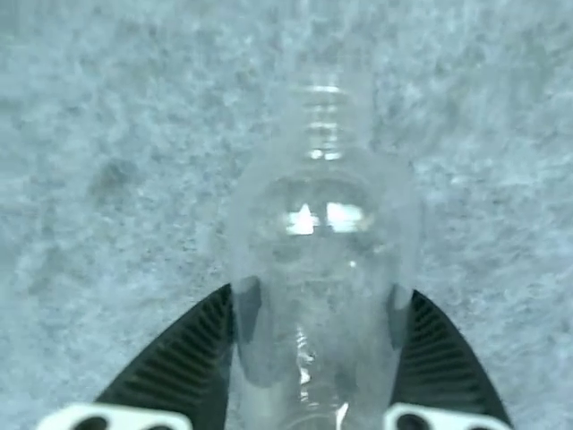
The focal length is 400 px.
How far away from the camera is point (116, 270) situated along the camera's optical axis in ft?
0.391

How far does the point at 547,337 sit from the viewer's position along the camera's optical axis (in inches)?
4.85

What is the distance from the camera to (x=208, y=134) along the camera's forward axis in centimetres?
10.1

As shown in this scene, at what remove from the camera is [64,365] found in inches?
5.38

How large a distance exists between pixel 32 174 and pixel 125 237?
0.095ft

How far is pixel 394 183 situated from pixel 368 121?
0.016 m

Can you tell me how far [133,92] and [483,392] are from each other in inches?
4.04

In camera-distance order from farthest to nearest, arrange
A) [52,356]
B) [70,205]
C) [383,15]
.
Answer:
[52,356] → [70,205] → [383,15]

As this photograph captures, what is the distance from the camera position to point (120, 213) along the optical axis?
0.111 m

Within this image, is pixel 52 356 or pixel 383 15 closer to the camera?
pixel 383 15

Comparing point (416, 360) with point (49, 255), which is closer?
point (416, 360)

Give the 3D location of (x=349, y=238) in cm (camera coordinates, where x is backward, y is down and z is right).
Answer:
(-10.1, 0.6, 1.3)

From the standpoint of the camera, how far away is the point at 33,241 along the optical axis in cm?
11.6

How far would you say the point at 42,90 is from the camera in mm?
99

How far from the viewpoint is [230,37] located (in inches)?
3.61

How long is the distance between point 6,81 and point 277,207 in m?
0.073

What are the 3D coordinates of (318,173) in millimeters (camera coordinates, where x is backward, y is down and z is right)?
(-95, -10, 5)

